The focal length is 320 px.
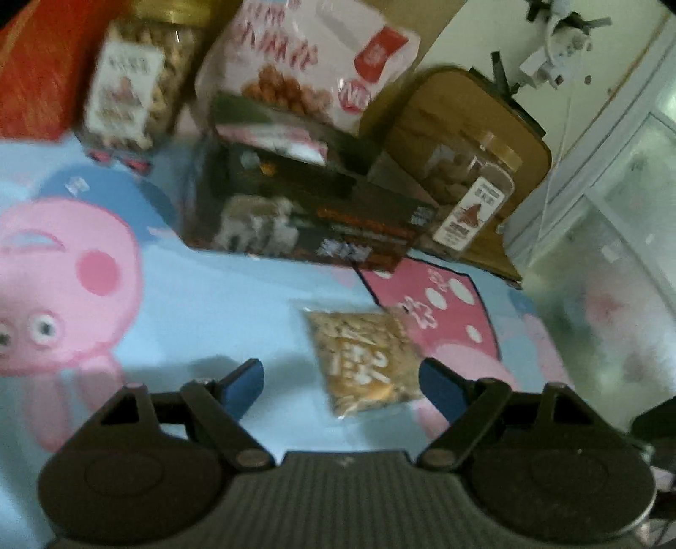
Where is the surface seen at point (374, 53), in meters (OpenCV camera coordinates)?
(0.033, -0.274, 0.288)

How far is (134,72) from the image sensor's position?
0.168 metres

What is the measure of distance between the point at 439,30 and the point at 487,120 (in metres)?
0.164

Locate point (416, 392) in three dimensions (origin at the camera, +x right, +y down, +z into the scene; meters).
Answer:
(0.049, 0.071, 0.208)

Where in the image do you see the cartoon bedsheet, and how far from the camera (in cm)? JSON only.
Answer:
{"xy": [220, 296], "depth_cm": 18.3}

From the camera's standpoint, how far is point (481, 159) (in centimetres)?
30.4

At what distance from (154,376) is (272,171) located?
132mm

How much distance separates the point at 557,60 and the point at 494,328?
0.407 m

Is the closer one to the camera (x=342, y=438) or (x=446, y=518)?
(x=446, y=518)

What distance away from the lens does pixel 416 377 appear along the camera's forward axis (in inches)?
8.46

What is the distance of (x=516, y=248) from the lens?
0.608 meters

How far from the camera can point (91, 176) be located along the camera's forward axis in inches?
7.02

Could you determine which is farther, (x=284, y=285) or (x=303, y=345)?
(x=284, y=285)

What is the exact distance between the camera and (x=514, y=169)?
32.0cm

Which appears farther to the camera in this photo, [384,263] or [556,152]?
[556,152]

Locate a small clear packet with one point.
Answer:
(363, 361)

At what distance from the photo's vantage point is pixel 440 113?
0.388 meters

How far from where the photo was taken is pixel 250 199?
0.600 ft

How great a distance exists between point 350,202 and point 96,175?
21.2 centimetres
